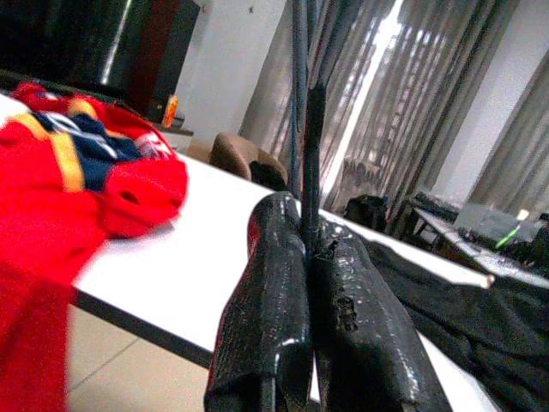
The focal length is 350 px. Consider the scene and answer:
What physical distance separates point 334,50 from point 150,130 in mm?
490

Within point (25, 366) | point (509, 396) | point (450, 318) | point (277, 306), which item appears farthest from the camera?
point (450, 318)

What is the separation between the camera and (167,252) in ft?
1.232

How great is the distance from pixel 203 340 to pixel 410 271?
42.6 cm

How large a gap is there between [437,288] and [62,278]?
503mm

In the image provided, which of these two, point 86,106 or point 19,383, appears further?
point 86,106

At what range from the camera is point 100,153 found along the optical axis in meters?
0.421

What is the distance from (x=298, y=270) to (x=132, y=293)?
0.858ft

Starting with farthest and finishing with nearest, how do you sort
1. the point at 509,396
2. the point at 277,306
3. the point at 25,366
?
the point at 509,396, the point at 25,366, the point at 277,306

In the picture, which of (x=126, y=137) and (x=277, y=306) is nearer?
(x=277, y=306)

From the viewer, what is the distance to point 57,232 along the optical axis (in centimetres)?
30.6

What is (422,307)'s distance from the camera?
0.457 m

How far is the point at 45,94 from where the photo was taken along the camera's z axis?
1.686ft

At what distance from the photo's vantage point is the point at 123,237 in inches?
14.49

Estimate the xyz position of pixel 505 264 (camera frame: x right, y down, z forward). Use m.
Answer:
(0.739, 0.197, 1.091)

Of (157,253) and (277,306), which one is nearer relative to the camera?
(277,306)

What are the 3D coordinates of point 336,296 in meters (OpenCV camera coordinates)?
(0.012, 0.017, 0.063)

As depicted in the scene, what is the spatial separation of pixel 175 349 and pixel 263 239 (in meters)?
0.223

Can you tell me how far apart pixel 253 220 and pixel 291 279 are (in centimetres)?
3.0

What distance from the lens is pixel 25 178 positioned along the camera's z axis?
1.094 ft

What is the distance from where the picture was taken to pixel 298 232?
8.0 cm

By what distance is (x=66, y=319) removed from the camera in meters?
0.258

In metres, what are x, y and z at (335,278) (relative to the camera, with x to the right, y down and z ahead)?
(0.012, 0.015, 0.067)
